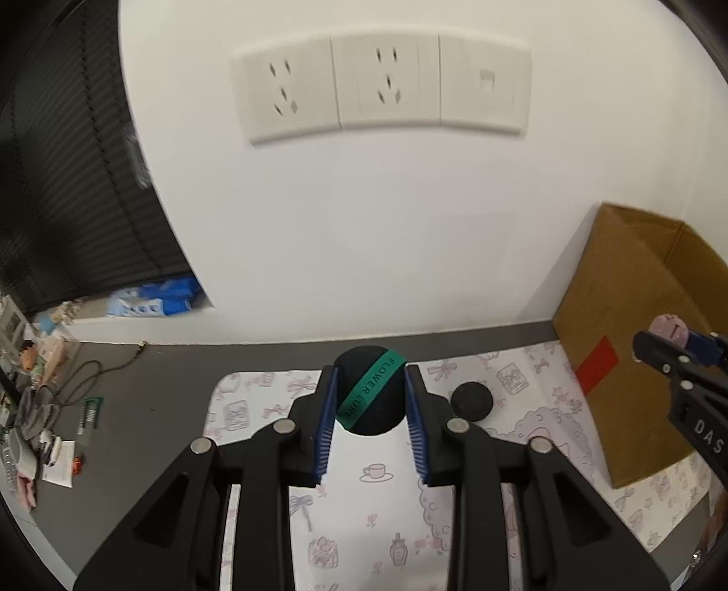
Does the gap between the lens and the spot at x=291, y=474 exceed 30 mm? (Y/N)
Y
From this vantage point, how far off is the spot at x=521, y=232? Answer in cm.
27.7 cm
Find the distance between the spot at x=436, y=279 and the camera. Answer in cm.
32.6 cm
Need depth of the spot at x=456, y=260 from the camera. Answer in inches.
12.1 in
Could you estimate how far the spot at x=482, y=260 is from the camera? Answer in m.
0.305 m
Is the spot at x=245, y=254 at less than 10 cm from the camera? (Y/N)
N
